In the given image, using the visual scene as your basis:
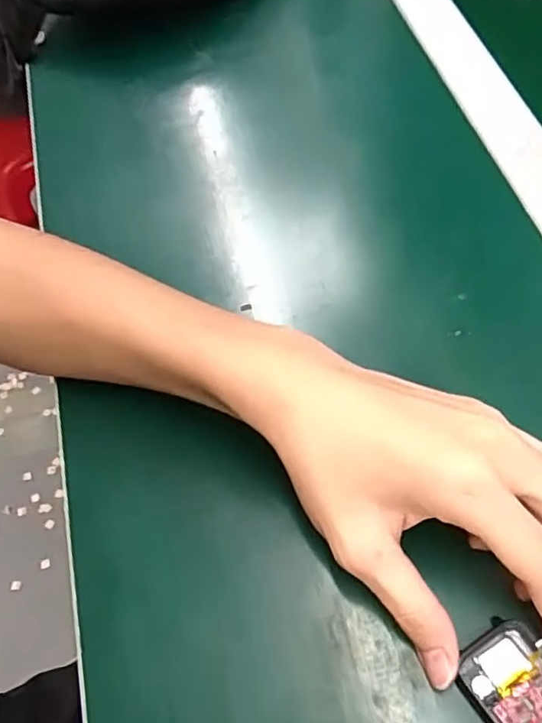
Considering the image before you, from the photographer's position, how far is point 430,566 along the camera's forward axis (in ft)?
0.855

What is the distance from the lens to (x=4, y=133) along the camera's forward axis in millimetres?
1102

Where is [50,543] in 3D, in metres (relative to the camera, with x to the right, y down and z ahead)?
(-0.397, 0.346, 1.104)

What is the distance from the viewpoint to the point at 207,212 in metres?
0.414

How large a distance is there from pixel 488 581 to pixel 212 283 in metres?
0.231

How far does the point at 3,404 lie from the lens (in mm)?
1329

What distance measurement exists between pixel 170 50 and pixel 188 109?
97 millimetres

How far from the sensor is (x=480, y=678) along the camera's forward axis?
220 mm

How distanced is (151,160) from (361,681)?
1.249ft

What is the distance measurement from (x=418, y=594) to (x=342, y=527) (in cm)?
4.2

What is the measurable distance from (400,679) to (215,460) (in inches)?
5.36

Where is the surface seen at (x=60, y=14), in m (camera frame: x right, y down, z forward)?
(-0.165, -0.269, 0.563)

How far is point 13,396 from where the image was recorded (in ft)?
4.389

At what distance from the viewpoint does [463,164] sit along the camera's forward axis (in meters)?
0.456

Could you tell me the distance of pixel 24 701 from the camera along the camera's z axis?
16.77 inches

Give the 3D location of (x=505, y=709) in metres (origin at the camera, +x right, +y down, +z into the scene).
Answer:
(0.094, 0.140, 0.213)

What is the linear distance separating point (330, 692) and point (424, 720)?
0.041 metres

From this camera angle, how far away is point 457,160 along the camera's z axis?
463 millimetres
